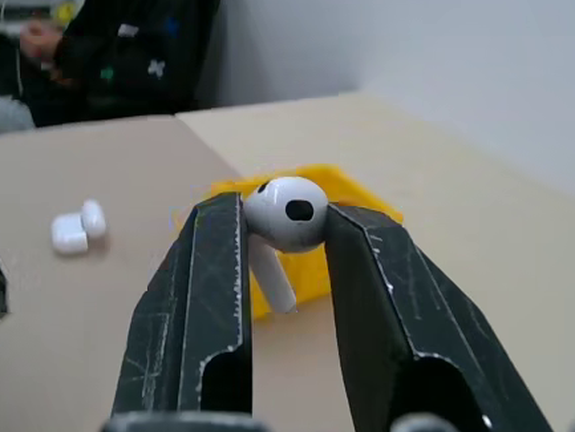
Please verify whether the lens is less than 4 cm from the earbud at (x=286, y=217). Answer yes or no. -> No.
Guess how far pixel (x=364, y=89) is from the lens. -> About 98.7 cm.
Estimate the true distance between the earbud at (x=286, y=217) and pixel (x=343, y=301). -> About 2.0 cm.
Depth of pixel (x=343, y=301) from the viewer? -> About 8.5 cm.
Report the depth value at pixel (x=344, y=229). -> About 8.6 cm.
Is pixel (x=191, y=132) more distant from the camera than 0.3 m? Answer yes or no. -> Yes.
